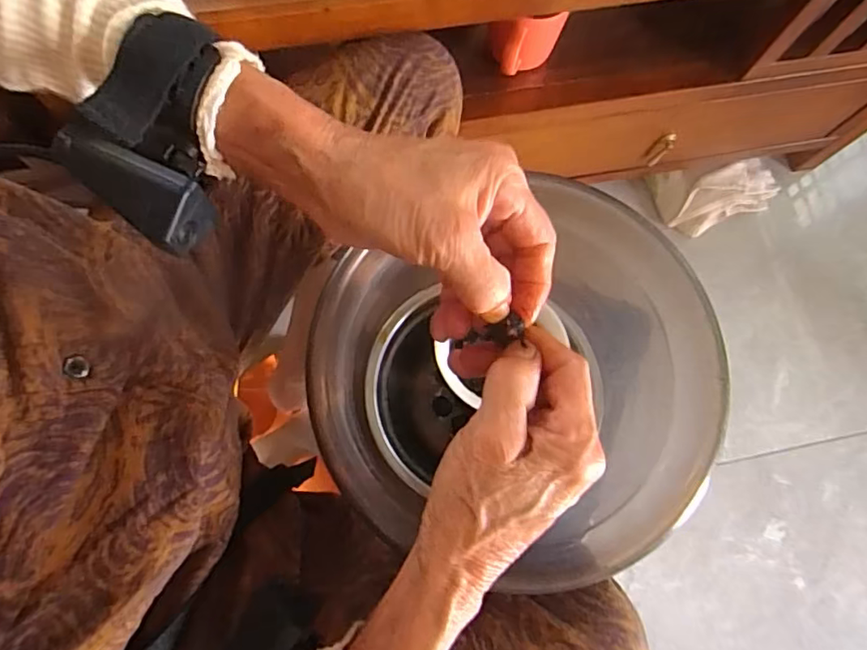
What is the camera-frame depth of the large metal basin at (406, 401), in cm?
36.0
